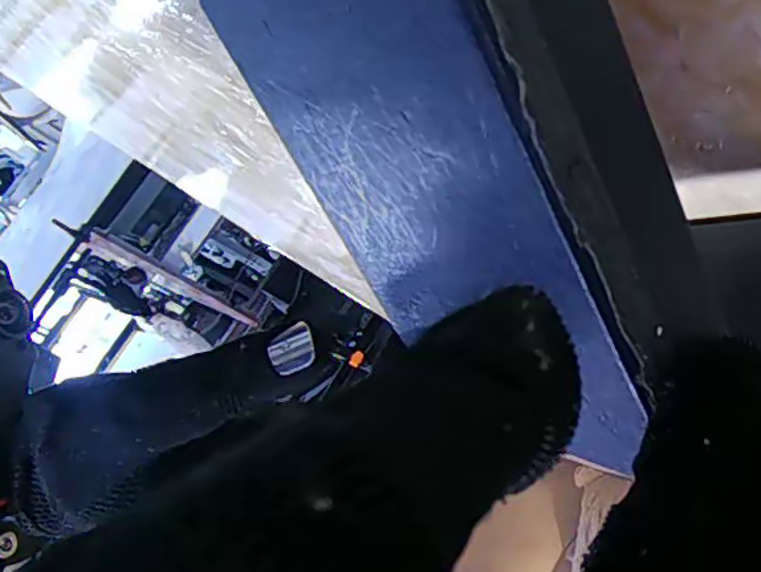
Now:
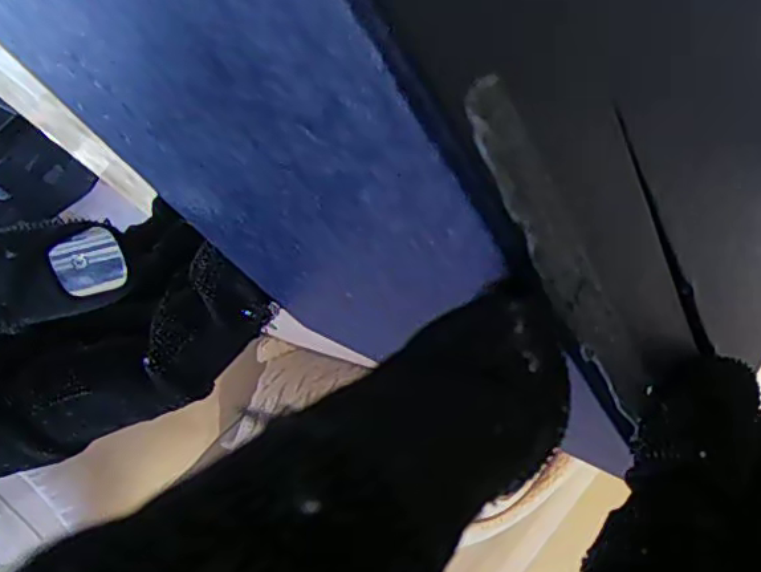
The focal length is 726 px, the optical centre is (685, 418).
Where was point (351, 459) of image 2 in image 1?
on the gripper
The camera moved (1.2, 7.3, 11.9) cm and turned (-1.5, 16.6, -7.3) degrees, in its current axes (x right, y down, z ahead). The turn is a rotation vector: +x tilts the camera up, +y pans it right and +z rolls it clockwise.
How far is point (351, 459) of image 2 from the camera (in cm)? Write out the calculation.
Match in image 1: it moves with the camera, so can't triangulate
Depth ≈ 6.8 cm
